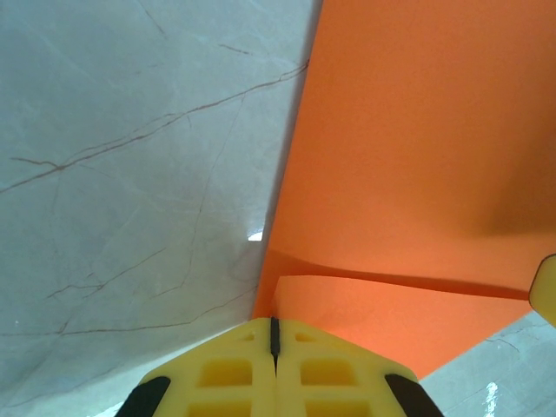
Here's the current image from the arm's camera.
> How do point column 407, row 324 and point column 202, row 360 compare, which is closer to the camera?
point column 202, row 360
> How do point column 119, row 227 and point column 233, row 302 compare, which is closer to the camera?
point column 119, row 227
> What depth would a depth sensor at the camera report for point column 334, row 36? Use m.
0.082 m
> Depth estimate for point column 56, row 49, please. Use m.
0.062 m
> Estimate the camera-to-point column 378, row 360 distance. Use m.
0.068 m
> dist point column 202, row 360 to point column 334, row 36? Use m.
0.079 m
